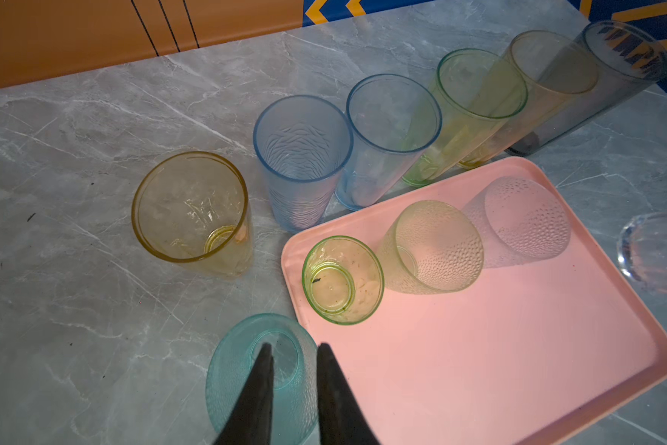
Which side of the image would the tall yellow tumbler at (555, 62) move toward on its way to the teal tumbler at (228, 383), the left or the right?
Left.

Getting the teal tumbler at (228, 383) to the tall green tumbler at (481, 82) means moving it which way on screen, right or left?
Right.

The teal tumbler at (228, 383) stays put; to reach it, must the tall green tumbler at (481, 82) move farther from the camera or closer to it?
Closer.

